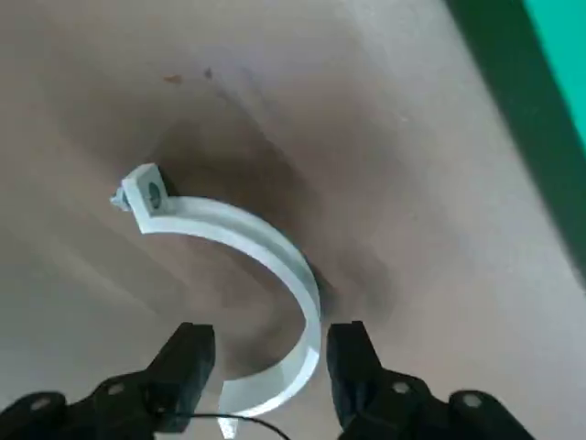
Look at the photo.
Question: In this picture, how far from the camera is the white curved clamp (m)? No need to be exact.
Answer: The white curved clamp sits about 0.13m away.

